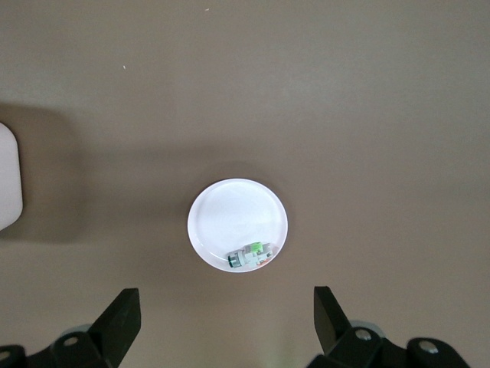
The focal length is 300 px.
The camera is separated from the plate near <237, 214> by 0.556 metres.
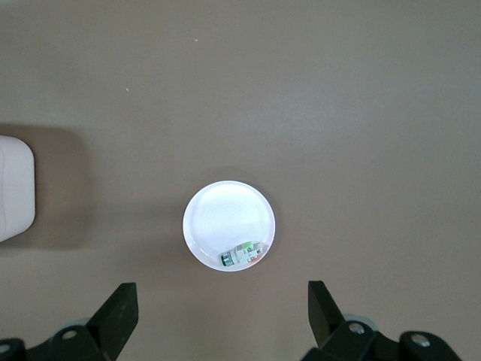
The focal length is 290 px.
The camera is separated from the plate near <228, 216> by 0.592 metres.
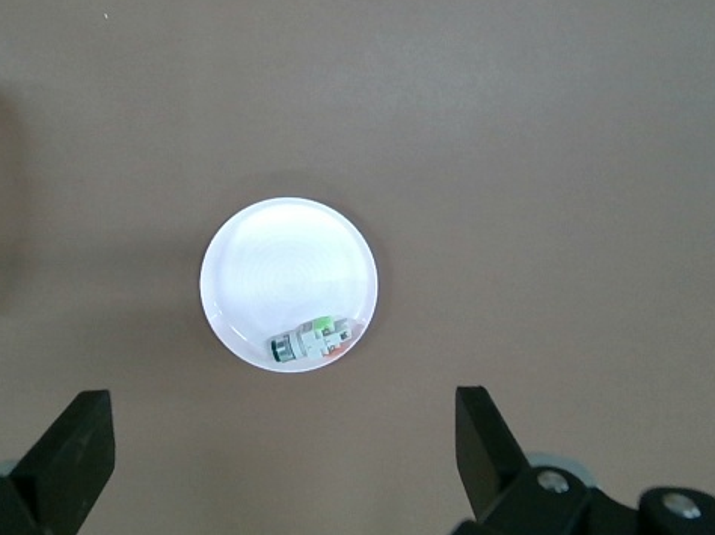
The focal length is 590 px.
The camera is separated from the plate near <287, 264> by 0.617 metres.
